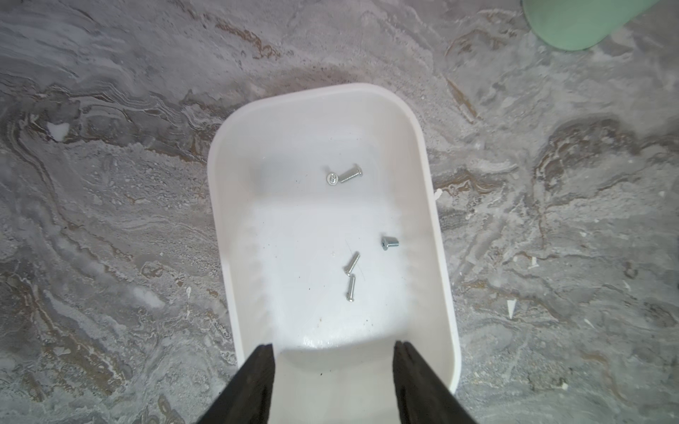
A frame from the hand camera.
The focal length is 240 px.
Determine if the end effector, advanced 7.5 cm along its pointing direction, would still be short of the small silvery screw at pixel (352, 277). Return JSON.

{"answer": true}

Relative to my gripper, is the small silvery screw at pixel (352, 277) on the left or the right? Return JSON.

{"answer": "right"}

